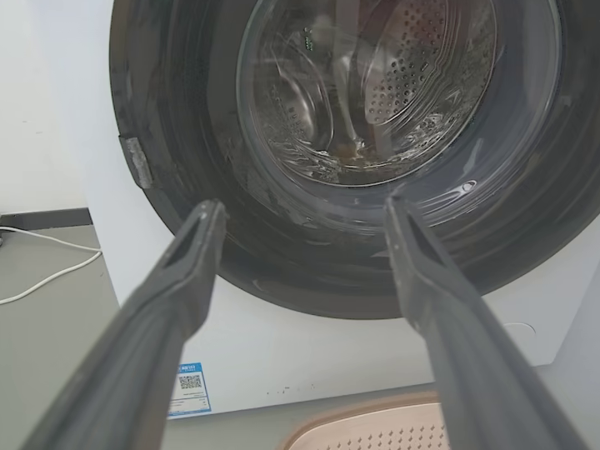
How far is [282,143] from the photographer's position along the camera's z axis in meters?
0.424

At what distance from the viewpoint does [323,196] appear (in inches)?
17.86

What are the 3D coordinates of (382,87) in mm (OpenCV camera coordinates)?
(87, -146, 419)

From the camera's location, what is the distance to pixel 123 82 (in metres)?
0.321

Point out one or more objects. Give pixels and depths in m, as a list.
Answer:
- basket [357,444]: 0.510 m

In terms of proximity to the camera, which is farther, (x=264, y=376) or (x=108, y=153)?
(x=264, y=376)

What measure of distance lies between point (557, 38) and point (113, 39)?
382mm

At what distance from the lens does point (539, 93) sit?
1.269ft

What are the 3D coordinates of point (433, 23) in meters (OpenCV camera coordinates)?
(0.132, -0.199, 0.382)

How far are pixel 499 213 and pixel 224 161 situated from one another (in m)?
0.301

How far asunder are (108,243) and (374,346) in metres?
0.369

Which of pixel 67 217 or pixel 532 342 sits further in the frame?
pixel 67 217

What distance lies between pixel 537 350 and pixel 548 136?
0.386 m

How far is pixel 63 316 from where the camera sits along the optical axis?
85.8 cm

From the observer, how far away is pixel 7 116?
3.110 feet

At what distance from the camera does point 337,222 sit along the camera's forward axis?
0.450m

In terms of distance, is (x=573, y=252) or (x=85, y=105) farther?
(x=573, y=252)

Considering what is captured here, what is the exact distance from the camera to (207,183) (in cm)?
38.5
